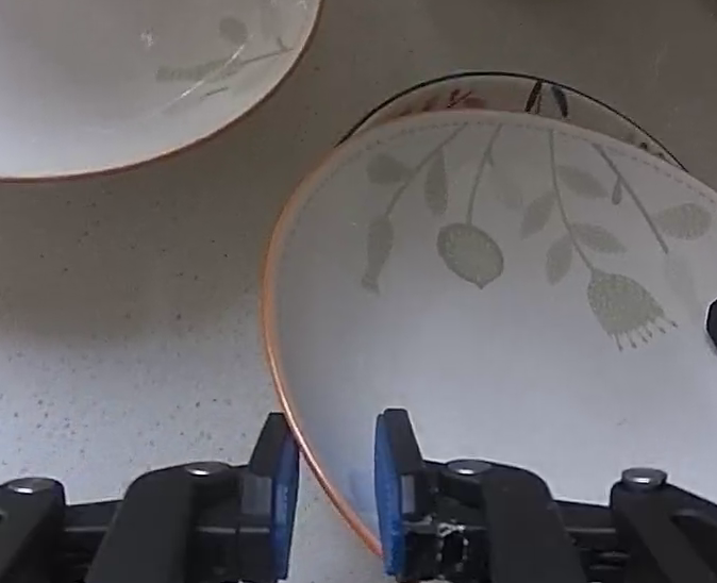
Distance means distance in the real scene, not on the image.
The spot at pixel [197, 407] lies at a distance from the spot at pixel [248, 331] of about 27 mm.
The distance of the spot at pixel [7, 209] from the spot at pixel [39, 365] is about 46 mm.
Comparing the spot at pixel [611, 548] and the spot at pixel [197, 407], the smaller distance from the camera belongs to the spot at pixel [611, 548].
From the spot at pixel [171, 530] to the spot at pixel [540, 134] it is 180 mm.
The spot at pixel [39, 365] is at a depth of 194 mm.
